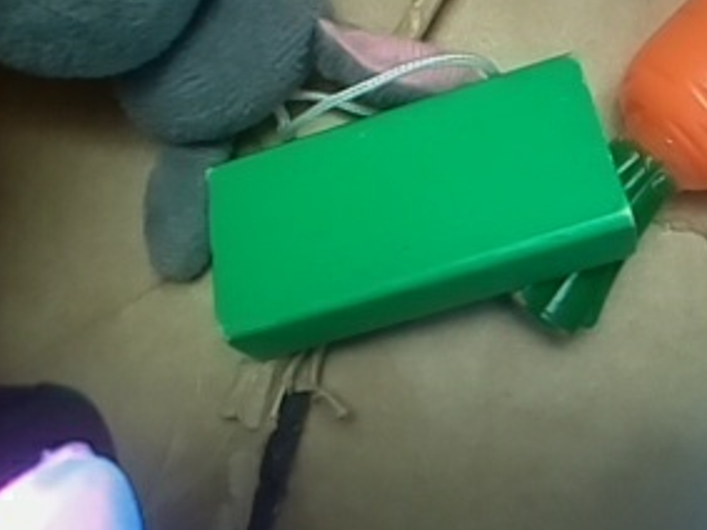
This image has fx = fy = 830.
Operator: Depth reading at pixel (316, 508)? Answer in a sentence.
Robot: Seen from the camera, pixel (316, 508) lies at a depth of 14.4 cm.
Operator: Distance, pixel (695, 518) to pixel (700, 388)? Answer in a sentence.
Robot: The Euclidean distance from pixel (695, 518) to pixel (700, 388) measures 2.1 cm.
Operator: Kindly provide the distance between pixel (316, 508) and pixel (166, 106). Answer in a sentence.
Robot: Pixel (166, 106) lies at a distance from pixel (316, 508) of about 7.1 cm.
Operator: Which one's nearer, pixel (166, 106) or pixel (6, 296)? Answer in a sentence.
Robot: The nearer to the camera, of pixel (166, 106) and pixel (6, 296), is pixel (166, 106).
